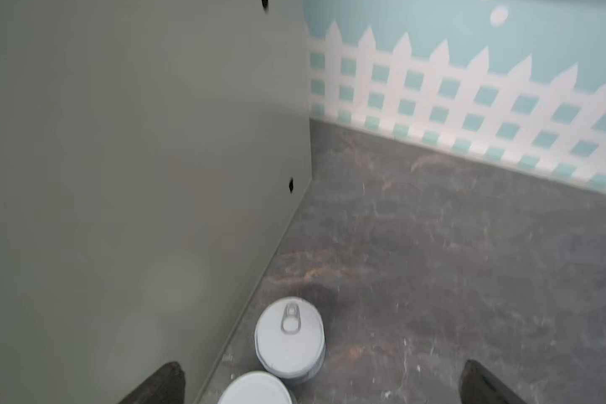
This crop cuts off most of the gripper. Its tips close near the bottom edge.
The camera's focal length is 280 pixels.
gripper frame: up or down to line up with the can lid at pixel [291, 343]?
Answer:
down
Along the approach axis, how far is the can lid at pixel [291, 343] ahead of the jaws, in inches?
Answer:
5.9 inches
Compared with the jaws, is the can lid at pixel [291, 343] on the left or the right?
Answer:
left
